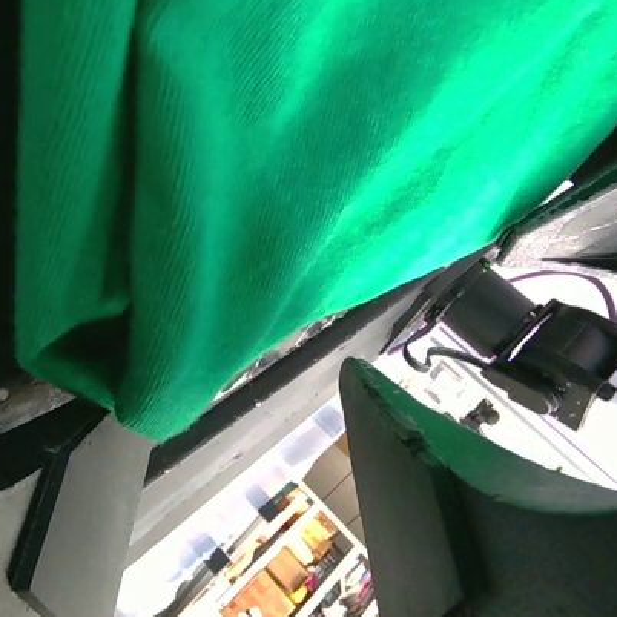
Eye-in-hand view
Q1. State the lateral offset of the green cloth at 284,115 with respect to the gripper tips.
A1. Right 0.7 centimetres

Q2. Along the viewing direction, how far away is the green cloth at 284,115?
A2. 8.1 centimetres

